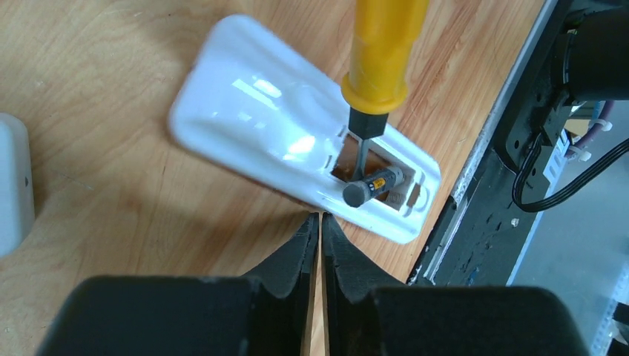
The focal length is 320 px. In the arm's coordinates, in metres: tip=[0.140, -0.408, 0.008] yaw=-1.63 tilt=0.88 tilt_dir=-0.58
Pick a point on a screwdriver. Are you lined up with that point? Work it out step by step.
Screwdriver: pixel (389, 20)
Spot straight below the gripper: (313, 216)
Gap right in the picture ≈ -0.026 m (measured in the arm's xy plane; from this camera angle, the point appears right of the landing spot)
Gap up in the picture ≈ 0.064 m
Picture right, in the arm's axes = (cos(yaw), sin(yaw)) = (cos(-1.63), sin(-1.63)) = (-0.059, -0.998)
Picture up, in the arm's axes = (-sin(yaw), cos(yaw)) = (0.998, -0.059)
Move = gap right · picture right + gap up · picture up = -0.026 · (-0.059, -0.998) + 0.064 · (0.998, -0.059) = (0.065, 0.022) m
New position = tip + move = (0.140, -0.408) + (0.065, 0.022) = (0.205, -0.386) m
Length of the move = √(0.065² + 0.022²) = 0.069 m
Lined up (within 0.02 m)? 0.069 ≥ 0.02, so no
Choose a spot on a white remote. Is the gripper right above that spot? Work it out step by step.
White remote: pixel (16, 178)
Spot straight below the gripper: (313, 216)
Gap right in the picture ≈ -0.099 m
Gap up in the picture ≈ 0.028 m
Picture right, in the arm's axes = (cos(yaw), sin(yaw)) = (cos(-1.63), sin(-1.63)) = (-0.059, -0.998)
Picture up, in the arm's axes = (-sin(yaw), cos(yaw)) = (0.998, -0.059)
Move = gap right · picture right + gap up · picture up = -0.099 · (-0.059, -0.998) + 0.028 · (0.998, -0.059) = (0.034, 0.097) m
New position = tip + move = (0.140, -0.408) + (0.034, 0.097) = (0.174, -0.311) m
Length of the move = √(0.034² + 0.097²) = 0.103 m
Lined up (within 0.02 m)? 0.103 ≥ 0.02, so no
